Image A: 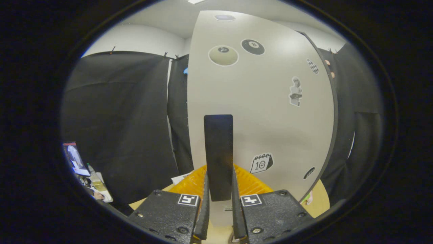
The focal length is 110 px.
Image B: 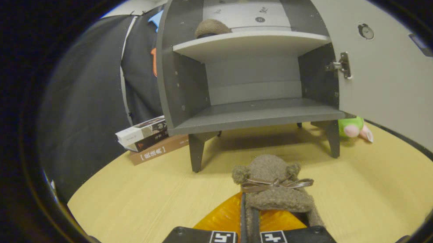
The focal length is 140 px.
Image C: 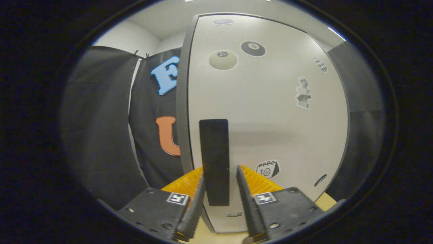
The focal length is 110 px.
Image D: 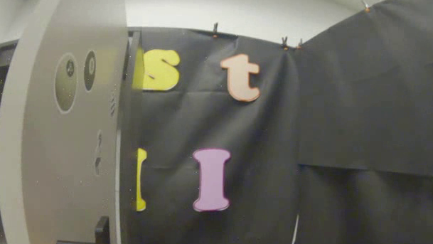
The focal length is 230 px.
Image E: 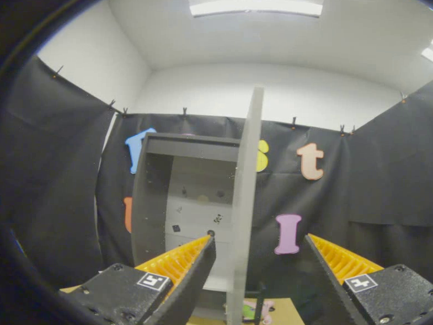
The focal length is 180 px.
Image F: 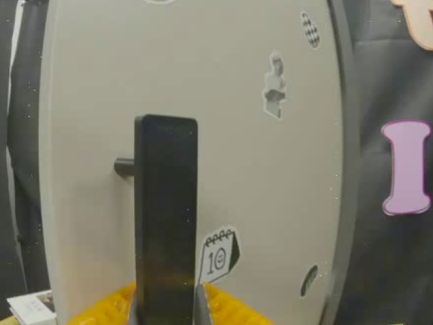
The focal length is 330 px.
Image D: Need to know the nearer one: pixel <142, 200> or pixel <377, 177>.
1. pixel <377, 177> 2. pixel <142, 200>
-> 1
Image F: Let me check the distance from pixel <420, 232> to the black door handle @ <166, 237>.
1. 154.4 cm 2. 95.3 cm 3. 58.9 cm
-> 2
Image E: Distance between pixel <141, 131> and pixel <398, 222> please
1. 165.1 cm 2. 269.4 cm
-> 1
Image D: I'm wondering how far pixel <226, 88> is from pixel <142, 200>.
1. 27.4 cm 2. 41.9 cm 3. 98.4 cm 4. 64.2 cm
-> 4
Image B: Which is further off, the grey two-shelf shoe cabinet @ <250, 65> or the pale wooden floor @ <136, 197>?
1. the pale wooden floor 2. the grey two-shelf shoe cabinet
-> 2
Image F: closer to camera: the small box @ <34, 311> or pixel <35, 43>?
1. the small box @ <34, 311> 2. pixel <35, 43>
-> 1
